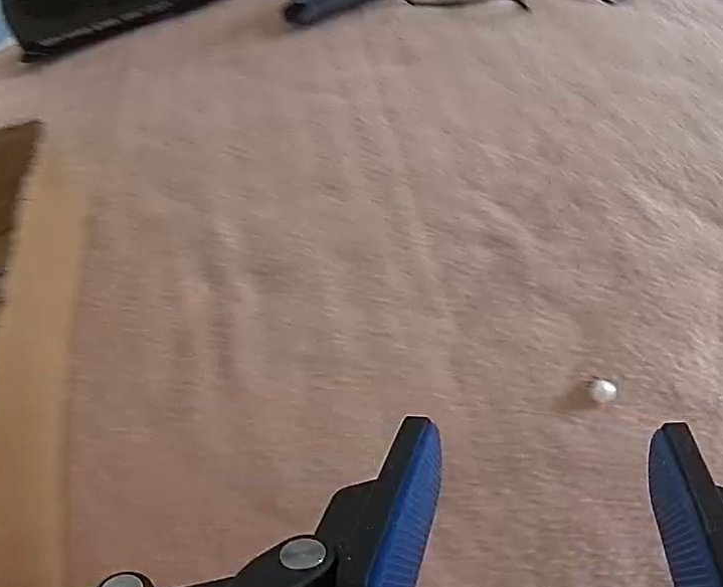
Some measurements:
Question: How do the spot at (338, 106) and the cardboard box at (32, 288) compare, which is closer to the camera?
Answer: The cardboard box at (32, 288), by the look of it.

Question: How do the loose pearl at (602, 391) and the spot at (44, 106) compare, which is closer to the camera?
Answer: The loose pearl at (602, 391), by the look of it.

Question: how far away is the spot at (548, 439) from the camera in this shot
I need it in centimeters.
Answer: Roughly 20.9 centimeters from the viewpoint.

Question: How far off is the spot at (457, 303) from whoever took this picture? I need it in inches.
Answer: It's about 9.8 inches away.

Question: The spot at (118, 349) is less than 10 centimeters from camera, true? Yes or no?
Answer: no

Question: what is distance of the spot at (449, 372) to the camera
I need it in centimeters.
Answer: About 23.1 centimeters from the camera.

